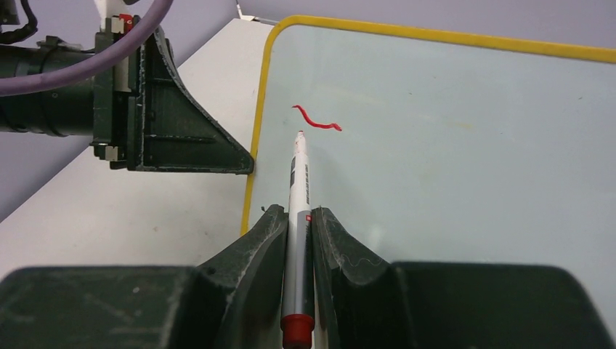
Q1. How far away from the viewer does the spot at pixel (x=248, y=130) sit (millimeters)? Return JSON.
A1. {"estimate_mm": 488}

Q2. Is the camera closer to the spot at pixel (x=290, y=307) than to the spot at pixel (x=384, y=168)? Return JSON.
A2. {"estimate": true}

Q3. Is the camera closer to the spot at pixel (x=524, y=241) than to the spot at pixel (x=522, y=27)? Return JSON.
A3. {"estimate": true}

